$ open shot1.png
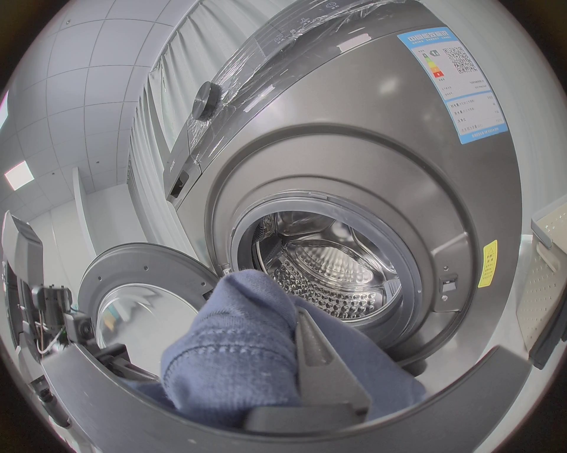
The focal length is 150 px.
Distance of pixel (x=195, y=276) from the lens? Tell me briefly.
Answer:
About 29.1 centimeters from the camera.
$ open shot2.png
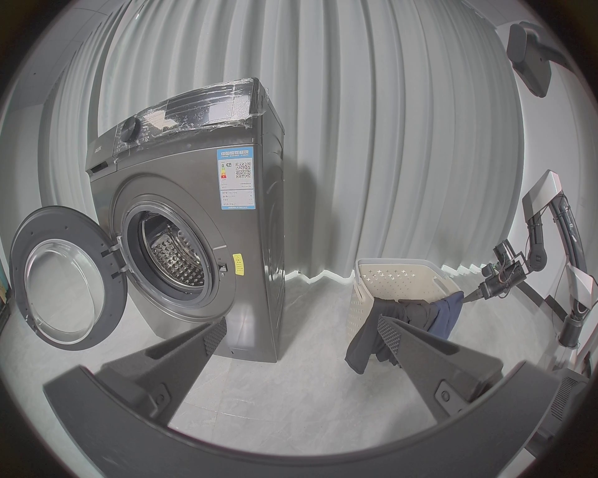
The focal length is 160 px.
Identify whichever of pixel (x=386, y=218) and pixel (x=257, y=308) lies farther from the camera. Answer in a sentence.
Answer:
Pixel (x=386, y=218) is further.
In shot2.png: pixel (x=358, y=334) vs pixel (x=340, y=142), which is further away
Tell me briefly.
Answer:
Pixel (x=340, y=142).
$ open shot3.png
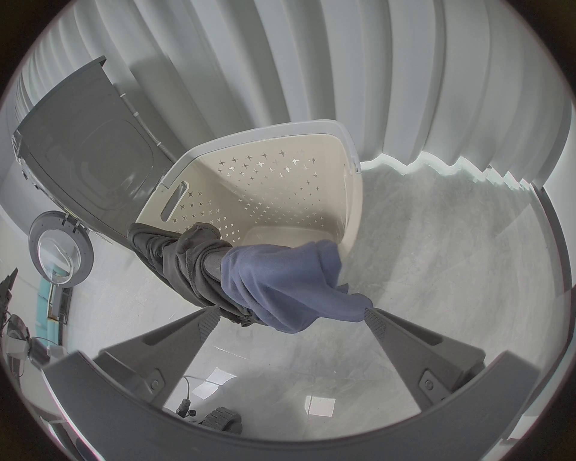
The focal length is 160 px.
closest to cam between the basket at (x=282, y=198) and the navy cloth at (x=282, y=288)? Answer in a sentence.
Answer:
The navy cloth sits closer.
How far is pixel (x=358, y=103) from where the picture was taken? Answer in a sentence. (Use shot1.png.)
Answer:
It's roughly 10.2 centimeters from the lens.
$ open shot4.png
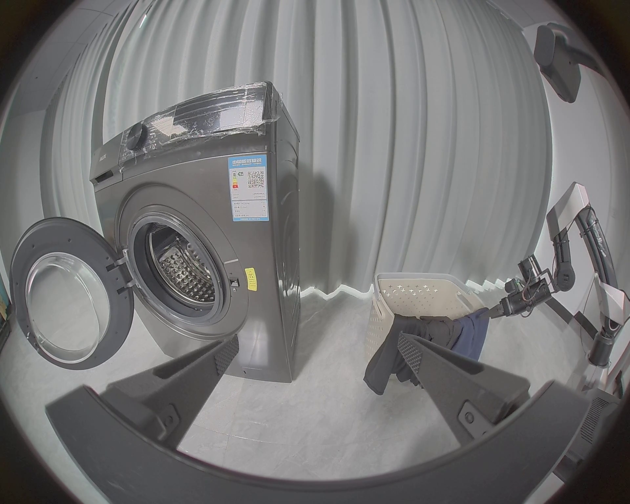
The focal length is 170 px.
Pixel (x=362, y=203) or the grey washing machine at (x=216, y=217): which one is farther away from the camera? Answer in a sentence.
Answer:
Pixel (x=362, y=203) is the more distant one.
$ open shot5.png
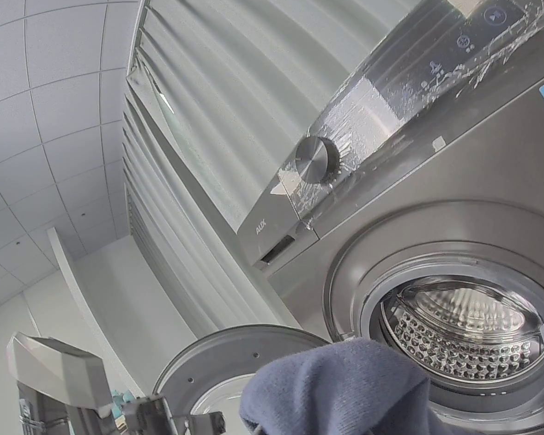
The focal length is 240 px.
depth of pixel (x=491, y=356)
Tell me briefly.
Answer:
Looks like 33.5 centimeters.
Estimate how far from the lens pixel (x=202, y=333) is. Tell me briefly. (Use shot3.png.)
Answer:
7.7 centimeters, roughly.
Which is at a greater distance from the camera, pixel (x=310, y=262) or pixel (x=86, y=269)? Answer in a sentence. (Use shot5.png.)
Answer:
Pixel (x=86, y=269) lies farther out.
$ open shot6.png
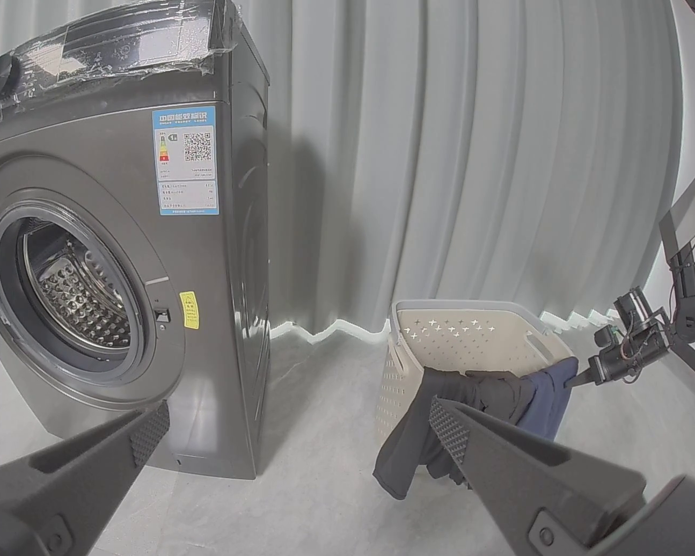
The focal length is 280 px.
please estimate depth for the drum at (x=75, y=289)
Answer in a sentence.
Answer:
I'd say 44.5 centimeters.
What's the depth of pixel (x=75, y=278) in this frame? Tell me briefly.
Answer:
Roughly 45.7 centimeters from the viewpoint.
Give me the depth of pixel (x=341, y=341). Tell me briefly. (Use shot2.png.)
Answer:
Close to 64.1 centimeters.
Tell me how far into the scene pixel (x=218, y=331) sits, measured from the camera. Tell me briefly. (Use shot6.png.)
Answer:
Depth: 33.0 centimeters.
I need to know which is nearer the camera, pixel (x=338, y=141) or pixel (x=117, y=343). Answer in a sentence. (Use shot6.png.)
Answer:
That's pixel (x=117, y=343).
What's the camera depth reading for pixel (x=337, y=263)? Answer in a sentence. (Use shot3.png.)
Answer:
It's about 10.5 centimeters away.
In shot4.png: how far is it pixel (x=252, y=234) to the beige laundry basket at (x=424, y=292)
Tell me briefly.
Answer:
Roughly 71.0 centimeters in a straight line.
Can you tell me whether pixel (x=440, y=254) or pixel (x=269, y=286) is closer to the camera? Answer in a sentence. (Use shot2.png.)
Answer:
Pixel (x=269, y=286) sits closer.
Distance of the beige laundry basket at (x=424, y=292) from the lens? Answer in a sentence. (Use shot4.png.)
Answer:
It's 64.5 centimeters away.
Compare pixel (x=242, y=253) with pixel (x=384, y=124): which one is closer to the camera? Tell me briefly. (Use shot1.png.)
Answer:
Looks like pixel (x=384, y=124).
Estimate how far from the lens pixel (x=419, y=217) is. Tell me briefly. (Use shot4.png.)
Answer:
Maybe 90.5 centimeters.
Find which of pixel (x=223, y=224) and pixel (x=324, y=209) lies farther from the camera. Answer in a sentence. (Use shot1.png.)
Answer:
Pixel (x=223, y=224) is the farther one.
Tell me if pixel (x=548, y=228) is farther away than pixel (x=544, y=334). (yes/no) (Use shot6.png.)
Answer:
yes
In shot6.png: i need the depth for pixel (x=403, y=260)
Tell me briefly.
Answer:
About 105.1 centimeters.
